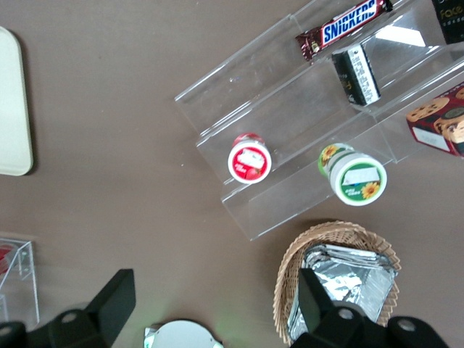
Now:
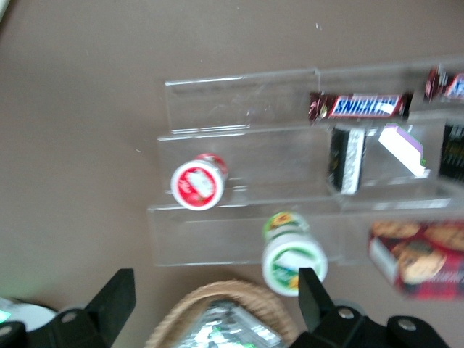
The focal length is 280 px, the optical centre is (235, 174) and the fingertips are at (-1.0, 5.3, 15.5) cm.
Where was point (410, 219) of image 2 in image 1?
[439, 92]
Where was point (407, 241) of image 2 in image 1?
[444, 112]
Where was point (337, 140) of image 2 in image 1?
[340, 63]
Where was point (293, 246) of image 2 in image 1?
[350, 165]
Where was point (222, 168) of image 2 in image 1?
[259, 139]
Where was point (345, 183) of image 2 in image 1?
[366, 94]
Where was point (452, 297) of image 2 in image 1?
out of view
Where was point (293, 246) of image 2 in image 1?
[351, 165]
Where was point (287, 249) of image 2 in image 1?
[347, 170]
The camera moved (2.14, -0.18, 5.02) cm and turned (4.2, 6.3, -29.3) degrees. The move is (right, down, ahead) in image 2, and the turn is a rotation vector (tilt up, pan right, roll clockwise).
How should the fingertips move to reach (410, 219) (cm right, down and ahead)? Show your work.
In image 1: (439, 92)
Lens distortion: small
With the camera's turn undone = (439, 92) rotated by (-4.2, -6.3, 29.3) degrees = (403, 212)
Disparity in x = 403 - 410 = -7 px, too small to triangulate
Depth ≈ 32.1 cm
Right of the camera ≈ 20.3 cm
Down from the camera ≈ 5.2 cm
From the fingertips = (right, down, depth) - fingertips = (20.3, 5.2, 32.1) - (-1.0, 5.3, 15.5) = (21.3, -0.1, 16.6) cm
Between the fingers? no
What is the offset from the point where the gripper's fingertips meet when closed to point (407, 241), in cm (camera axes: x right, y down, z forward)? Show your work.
In image 1: (444, 112)
Lens distortion: small, but the point shifts too little to triangulate reliably
Depth ≈ 27.5 cm
Right of the camera ≈ 17.1 cm
Down from the camera ≈ 6.7 cm
From the fingertips = (right, down, depth) - fingertips = (17.1, 6.7, 27.5) - (-1.0, 5.3, 15.5) = (18.1, 1.4, 12.0) cm
Between the fingers? no
